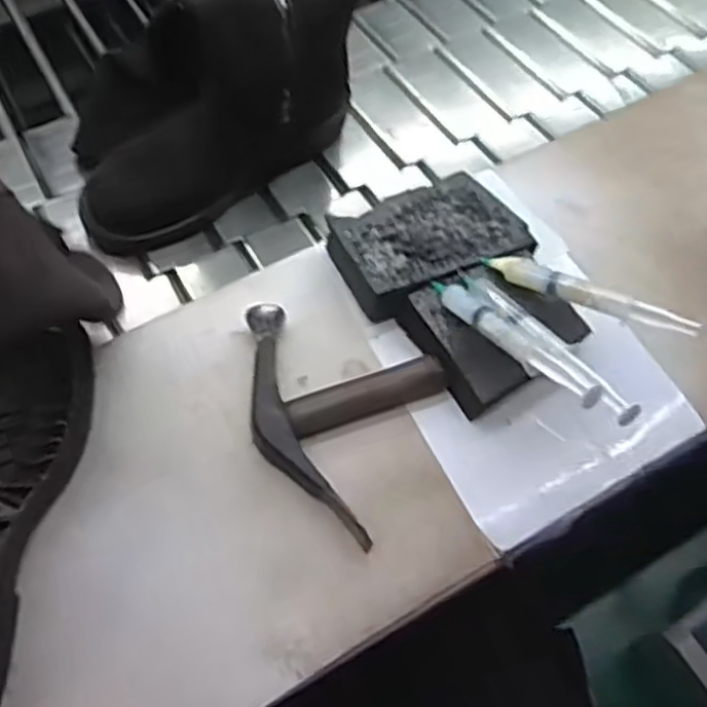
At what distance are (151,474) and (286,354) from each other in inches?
4.93

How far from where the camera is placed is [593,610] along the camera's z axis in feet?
4.126

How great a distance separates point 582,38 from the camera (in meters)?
0.847

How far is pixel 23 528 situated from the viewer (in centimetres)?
46.1

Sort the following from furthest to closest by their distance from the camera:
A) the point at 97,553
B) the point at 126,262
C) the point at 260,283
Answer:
the point at 126,262, the point at 260,283, the point at 97,553

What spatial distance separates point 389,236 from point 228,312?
0.430 feet

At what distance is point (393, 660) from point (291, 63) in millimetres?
436

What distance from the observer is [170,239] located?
65.1 cm

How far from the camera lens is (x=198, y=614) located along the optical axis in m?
0.475

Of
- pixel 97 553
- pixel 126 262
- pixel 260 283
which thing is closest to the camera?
pixel 97 553

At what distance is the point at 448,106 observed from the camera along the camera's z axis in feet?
2.535

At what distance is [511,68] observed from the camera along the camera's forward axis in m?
0.810

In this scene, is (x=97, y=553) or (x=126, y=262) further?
(x=126, y=262)

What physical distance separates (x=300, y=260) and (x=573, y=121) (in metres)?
0.347

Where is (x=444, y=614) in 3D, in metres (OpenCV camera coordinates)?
(0.054, 0.168, 0.564)

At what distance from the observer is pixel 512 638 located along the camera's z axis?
0.597 m

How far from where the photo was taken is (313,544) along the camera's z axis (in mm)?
495

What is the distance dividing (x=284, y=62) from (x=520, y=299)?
0.826 ft

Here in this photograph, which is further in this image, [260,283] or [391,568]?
[260,283]

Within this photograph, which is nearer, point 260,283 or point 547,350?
point 547,350

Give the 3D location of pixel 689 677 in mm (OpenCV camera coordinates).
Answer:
(407, 395, 1135)

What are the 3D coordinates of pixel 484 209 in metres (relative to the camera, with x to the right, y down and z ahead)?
(0.093, -0.111, 0.595)

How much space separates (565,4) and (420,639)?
2.248ft
